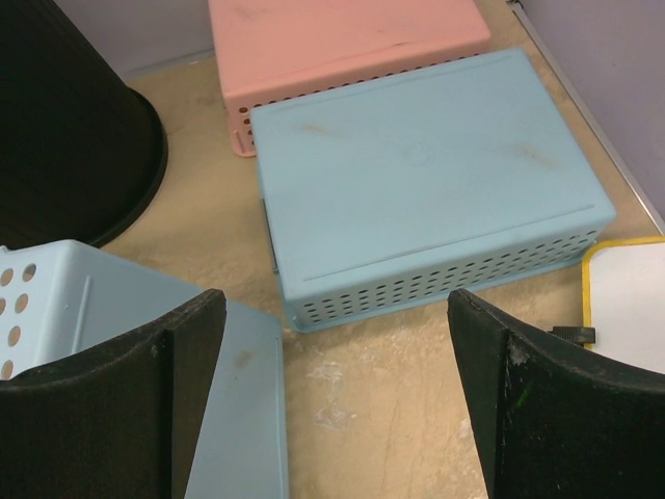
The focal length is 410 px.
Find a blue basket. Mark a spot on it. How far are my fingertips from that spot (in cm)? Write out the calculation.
Where the fingertips would meet: at (336, 298), depth ≈ 15.0 cm
Blue basket: at (421, 184), depth ≈ 33.4 cm
Ahead = object depth − fingertip depth = 33.4 − 15.0 = 18.4 cm
Right of the fingertips ≈ 6.8 cm
Down from the fingertips ≈ -7.3 cm
Straight-line distance = √(ahead² + right² + down²) = √(18.4² + 6.8² + (-7.3)²) = 20.9 cm
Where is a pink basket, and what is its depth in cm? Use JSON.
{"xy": [287, 49], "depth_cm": 40.2}
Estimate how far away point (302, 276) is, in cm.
30.9
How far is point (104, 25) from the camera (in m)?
0.482
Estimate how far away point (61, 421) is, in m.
0.063
